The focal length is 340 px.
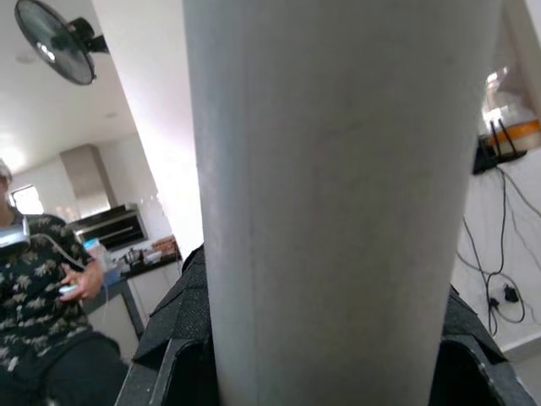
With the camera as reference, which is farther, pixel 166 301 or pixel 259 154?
pixel 166 301

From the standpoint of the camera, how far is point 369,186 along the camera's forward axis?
49 mm

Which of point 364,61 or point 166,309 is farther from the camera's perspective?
point 166,309

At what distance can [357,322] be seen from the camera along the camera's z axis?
0.06 m

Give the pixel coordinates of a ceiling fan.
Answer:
[55,51]

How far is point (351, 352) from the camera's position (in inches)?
2.19

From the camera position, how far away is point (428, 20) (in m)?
0.04

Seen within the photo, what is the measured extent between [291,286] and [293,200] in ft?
0.05

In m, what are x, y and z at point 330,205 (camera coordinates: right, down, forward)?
(0.008, 0.001, 0.050)

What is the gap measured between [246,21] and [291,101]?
1.2 cm

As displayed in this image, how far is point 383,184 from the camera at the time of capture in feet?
0.16

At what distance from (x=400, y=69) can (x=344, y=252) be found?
2.7 centimetres

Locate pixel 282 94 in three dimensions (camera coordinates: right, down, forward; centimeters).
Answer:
(0.1, -1.5, 4.7)

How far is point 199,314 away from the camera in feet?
0.22

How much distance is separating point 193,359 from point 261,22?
0.06 m

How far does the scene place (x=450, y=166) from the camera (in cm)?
5.1

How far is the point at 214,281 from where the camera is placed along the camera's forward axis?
2.34 inches

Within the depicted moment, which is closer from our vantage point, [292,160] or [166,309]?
[292,160]
